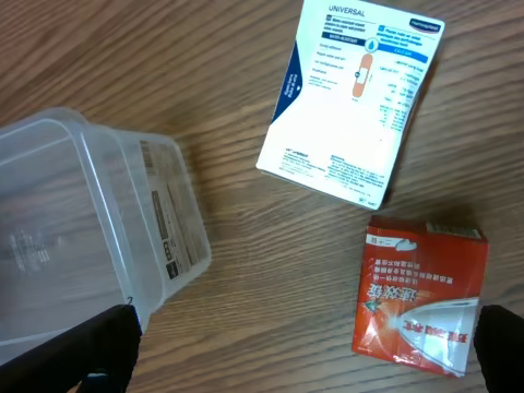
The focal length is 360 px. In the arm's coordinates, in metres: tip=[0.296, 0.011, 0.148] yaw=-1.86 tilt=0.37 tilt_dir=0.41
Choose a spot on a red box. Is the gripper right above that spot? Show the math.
Red box: at (426, 258)
Spot straight below the gripper: (359, 213)
Gap right in the picture ≈ 0.043 m
Gap up in the picture ≈ -0.019 m
Picture right, in the arm's axes = (cos(yaw), sin(yaw)) = (cos(-1.86), sin(-1.86)) = (-0.285, -0.958)
Picture up, in the arm's axes = (-sin(yaw), cos(yaw)) = (0.958, -0.285)
Move = gap right × picture right + gap up × picture up = 0.043 × (-0.285, -0.958) + (-0.019) × (0.958, -0.285) = (-0.030, -0.036) m
Target = tip + move = (0.296, 0.011) + (-0.030, -0.036) = (0.266, -0.025) m
Length of the move = √((-0.030)² + (-0.036)²) = 0.047 m
Lined up (within 0.02 m)? 0.047 ≥ 0.02, so no
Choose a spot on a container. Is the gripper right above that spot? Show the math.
Container: at (81, 234)
Spot straight below the gripper: (359, 213)
Gap right in the picture ≈ -0.249 m
Gap up in the picture ≈ -0.036 m
Picture right, in the arm's axes = (cos(yaw), sin(yaw)) = (cos(-1.86), sin(-1.86)) = (-0.285, -0.958)
Picture up, in the arm's axes = (-sin(yaw), cos(yaw)) = (0.958, -0.285)
Move = gap right × picture right + gap up × picture up = -0.249 × (-0.285, -0.958) + (-0.036) × (0.958, -0.285) = (0.036, 0.249) m
Target = tip + move = (0.296, 0.011) + (0.036, 0.249) = (0.332, 0.260) m
Length of the move = √(0.036² + 0.249²) = 0.252 m
Lined up (within 0.02 m)? 0.252 ≥ 0.02, so no
